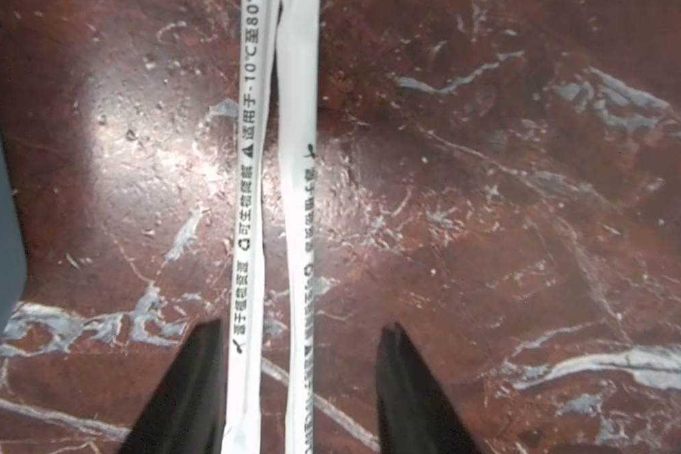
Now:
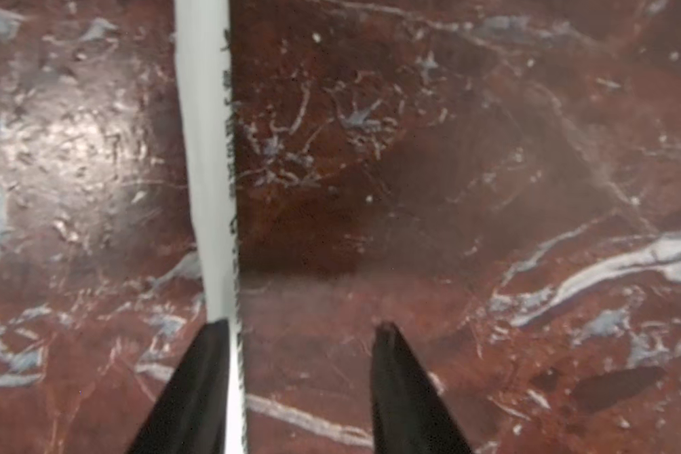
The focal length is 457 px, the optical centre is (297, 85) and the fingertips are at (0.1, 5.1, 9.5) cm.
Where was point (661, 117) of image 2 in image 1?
[646, 261]
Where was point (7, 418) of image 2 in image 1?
[144, 367]
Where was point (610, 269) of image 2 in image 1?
[593, 362]
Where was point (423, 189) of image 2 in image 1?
[471, 273]
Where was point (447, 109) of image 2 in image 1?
[499, 223]
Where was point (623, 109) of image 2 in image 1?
[619, 250]
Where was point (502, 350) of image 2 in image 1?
[502, 405]
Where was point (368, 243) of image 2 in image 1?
[425, 302]
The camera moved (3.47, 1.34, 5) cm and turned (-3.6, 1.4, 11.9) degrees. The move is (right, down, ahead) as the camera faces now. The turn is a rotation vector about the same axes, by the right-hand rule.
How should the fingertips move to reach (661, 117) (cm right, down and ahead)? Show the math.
Match in image 1: (646, 261)
Lens distortion: small, but non-square pixels can throw off triangulation
Estimated depth ≈ 10.9 cm
Right of the camera = (x - centre x) × depth / focal length = (661 - 297) × 10.9 / 457 = 8.7 cm
Down from the camera = (y - centre y) × depth / focal length = (117 - 85) × 10.9 / 457 = 0.8 cm
From the fingertips = (right, down, depth) - fingertips = (8.7, 0.8, 10.9) - (0.1, 5.1, 9.5) = (8.6, -4.3, 1.4) cm
Between the fingers? no
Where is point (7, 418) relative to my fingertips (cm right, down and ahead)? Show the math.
Match in image 1: (144, 367)
Lens distortion: small
Without the rotation = (144, 367) rotated by (3.6, -1.4, -11.9) degrees = (194, 356)
Disparity in x = 194 - 7 = 187 px
Pixels from centre = 194 - 297 = -103 px
Depth = (focal length × move right - pixels from centre × move ahead) / disparity = (457 × 3.47 - (-103) × 5) / 187 = (1585.79 - (-515)) / 187 = 2100.79 / 187 = 11.2 cm
Right of the camera ≈ -7.1 cm
Down from the camera ≈ 7.6 cm
From the fingertips = (right, down, depth) - fingertips = (-7.1, 7.6, 11.2) - (0.1, 5.1, 9.5) = (-7.2, 2.5, 1.7) cm
Between the fingers? no
